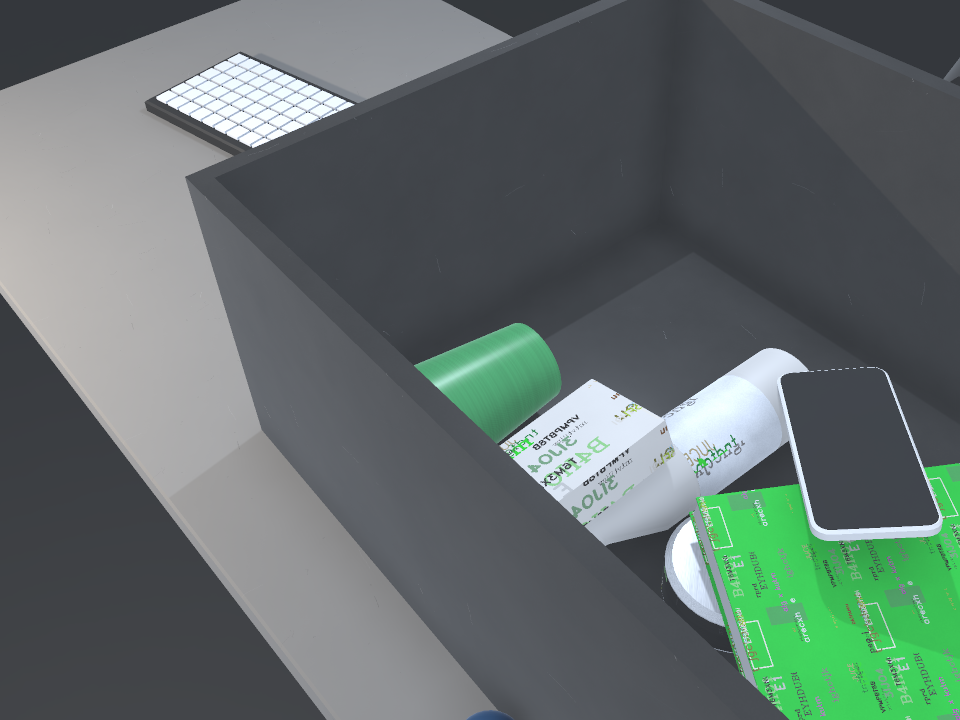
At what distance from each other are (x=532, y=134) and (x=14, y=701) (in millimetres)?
1110

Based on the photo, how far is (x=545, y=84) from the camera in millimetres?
708

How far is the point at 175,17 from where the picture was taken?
2.789 m

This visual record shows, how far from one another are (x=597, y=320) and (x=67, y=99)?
658 millimetres

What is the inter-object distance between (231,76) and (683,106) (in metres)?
0.519

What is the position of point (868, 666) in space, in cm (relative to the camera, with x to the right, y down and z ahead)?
(20.4, 16.1, 53.5)

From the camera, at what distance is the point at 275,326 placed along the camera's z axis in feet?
1.896

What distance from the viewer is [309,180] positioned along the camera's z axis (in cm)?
62.6

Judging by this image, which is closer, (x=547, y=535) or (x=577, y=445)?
(x=547, y=535)

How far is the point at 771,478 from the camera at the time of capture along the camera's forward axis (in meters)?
0.681

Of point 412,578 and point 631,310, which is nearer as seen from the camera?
point 412,578

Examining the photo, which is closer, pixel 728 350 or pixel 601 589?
pixel 601 589

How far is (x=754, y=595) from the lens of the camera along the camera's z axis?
0.555 meters

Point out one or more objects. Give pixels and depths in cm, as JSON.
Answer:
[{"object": "phone", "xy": [856, 456], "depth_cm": 59.0}]

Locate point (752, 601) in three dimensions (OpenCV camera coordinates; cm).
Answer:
(14.8, 13.1, 55.3)

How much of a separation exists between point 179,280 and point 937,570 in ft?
2.031

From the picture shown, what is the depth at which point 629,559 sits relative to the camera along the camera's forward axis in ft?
2.105

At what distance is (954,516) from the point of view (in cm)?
59.1
